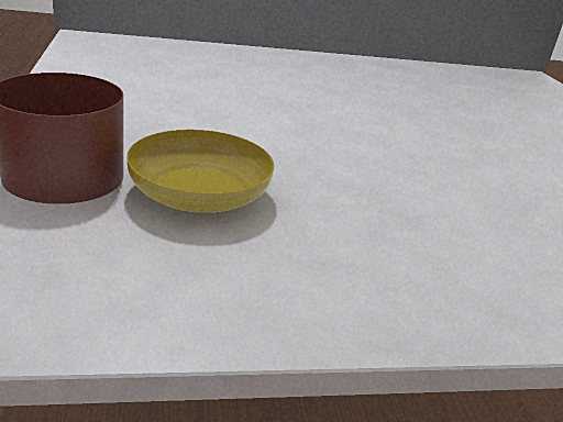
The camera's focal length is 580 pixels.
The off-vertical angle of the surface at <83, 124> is 0°.
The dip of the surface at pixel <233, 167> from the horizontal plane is 33°.
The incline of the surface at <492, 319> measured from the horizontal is 0°.
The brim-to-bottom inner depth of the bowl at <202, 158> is 3.9 cm.
